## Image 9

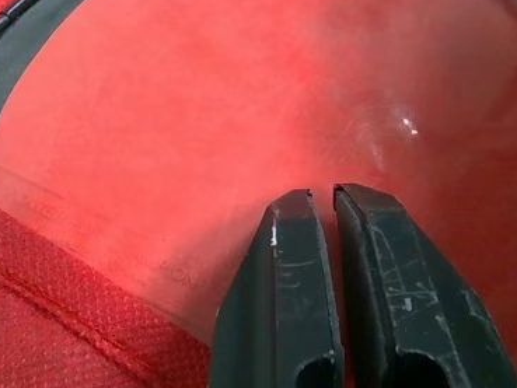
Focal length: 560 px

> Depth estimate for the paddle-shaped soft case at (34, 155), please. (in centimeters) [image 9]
10.2 centimeters.
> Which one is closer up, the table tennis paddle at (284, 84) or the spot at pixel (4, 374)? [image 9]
The spot at pixel (4, 374).
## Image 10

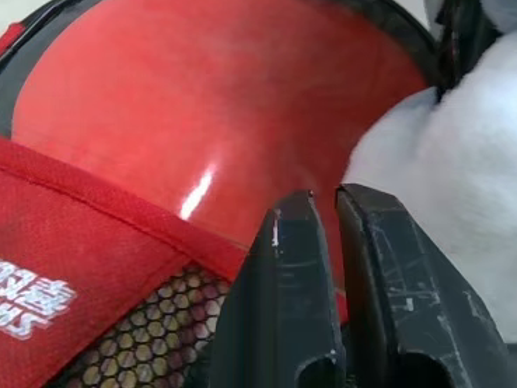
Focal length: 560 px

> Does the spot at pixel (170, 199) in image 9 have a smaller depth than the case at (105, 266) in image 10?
Yes.
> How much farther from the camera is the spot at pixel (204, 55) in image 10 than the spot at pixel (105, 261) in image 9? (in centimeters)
10.3 centimeters.
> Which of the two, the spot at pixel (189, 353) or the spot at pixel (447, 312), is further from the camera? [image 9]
The spot at pixel (189, 353).
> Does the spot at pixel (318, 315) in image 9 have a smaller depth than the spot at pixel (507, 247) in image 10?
Yes.
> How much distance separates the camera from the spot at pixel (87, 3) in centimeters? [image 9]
11.9 centimeters.
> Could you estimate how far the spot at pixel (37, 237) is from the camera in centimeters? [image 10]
14.1 centimeters.
